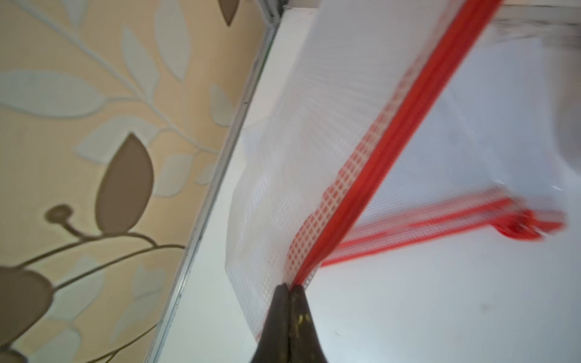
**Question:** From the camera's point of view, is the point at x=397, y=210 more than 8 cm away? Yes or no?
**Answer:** Yes.

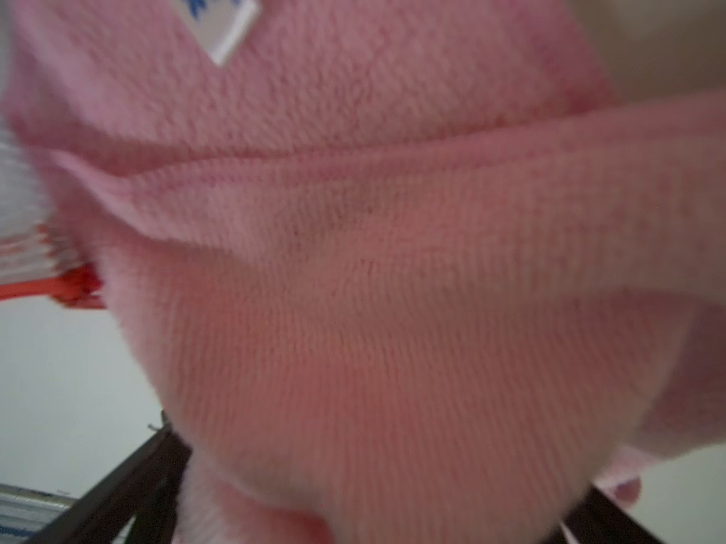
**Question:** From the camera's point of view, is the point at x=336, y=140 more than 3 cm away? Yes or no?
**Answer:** Yes.

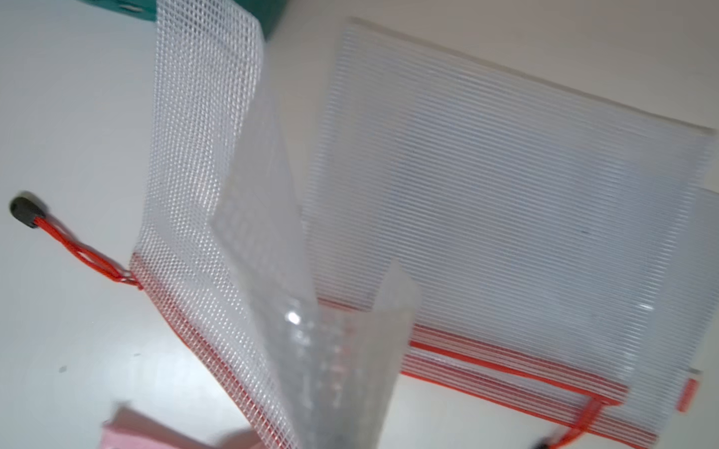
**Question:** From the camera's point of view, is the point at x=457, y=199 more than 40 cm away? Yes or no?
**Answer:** No.

